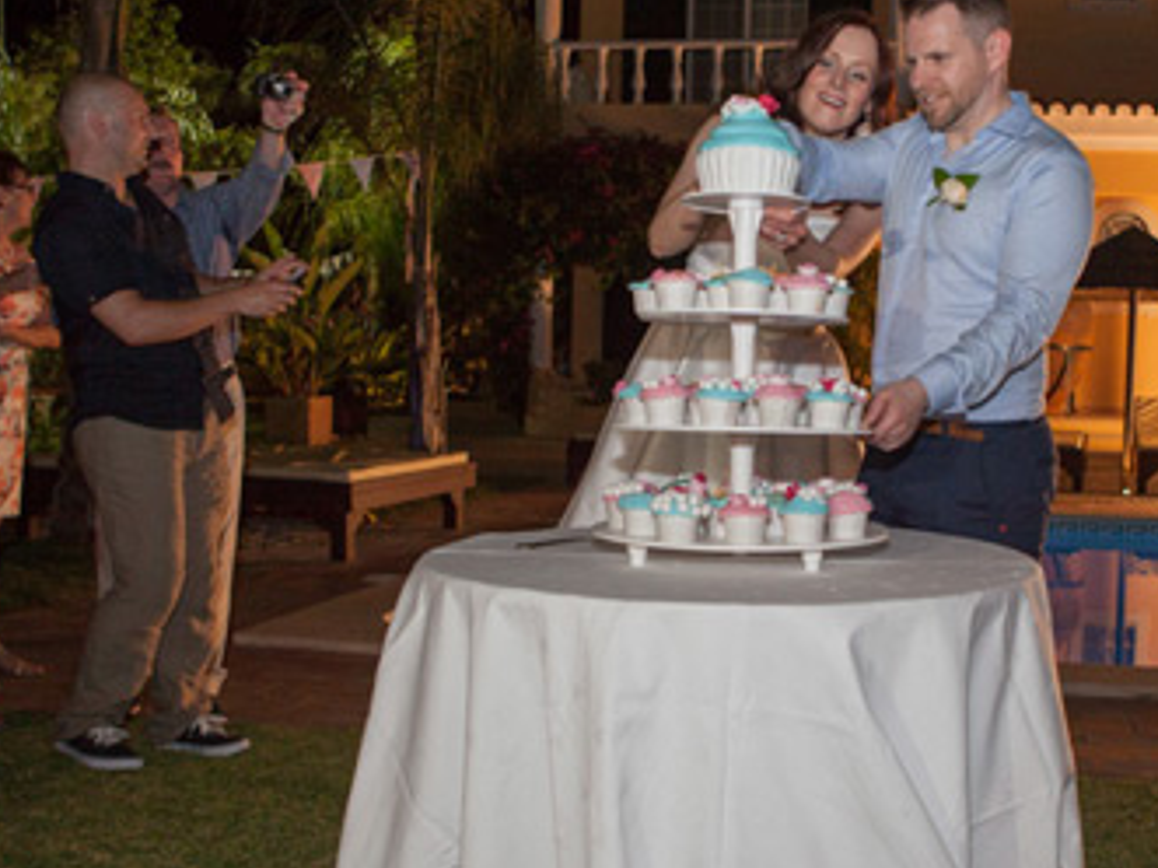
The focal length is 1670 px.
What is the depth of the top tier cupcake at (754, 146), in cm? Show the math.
Edges: (696, 151), (799, 151)
Physical span ≈ 20.3 cm
Apparent span = 799 - 696 = 103 px
Distance = focal length * physical span / apparent span = 1670 * 20.3 / 103 = 329.1 cm
